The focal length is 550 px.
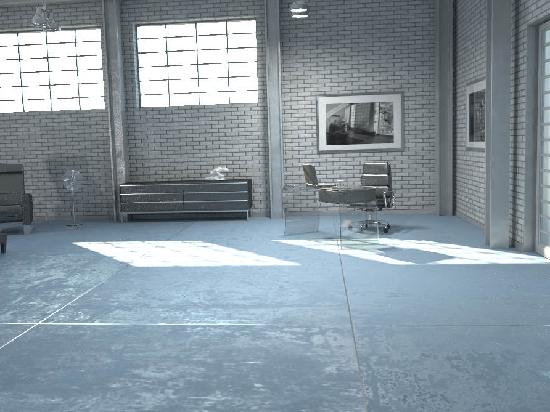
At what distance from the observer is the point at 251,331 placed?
3.85 meters

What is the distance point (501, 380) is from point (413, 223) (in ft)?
18.5

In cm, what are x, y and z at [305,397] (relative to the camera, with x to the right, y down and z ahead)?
(16, 98, 283)

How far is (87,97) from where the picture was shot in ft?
32.7

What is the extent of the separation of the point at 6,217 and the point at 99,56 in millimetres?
3402

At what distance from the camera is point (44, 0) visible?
8022 millimetres

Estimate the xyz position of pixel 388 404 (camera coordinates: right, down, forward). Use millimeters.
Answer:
(562, 984, 2736)

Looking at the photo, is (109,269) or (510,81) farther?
(510,81)

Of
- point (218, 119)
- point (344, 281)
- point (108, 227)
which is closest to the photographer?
point (344, 281)

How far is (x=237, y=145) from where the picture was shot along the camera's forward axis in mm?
9652

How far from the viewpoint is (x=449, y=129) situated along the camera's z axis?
908cm

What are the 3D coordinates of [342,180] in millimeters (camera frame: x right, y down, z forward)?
(1178, -453, 9573)

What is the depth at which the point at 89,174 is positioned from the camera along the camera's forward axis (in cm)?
994

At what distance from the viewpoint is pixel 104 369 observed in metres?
3.25

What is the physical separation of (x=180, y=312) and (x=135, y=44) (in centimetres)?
682

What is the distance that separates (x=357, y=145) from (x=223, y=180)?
2.40m

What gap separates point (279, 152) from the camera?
9.39m

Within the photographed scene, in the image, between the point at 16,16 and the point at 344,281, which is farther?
the point at 16,16

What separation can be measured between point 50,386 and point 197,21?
784 centimetres

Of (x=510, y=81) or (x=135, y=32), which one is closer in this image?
(x=510, y=81)

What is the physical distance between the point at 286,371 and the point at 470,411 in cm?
101

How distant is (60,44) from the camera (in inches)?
390

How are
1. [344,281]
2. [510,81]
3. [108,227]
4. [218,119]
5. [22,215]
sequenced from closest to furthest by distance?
[344,281] < [510,81] < [22,215] < [108,227] < [218,119]
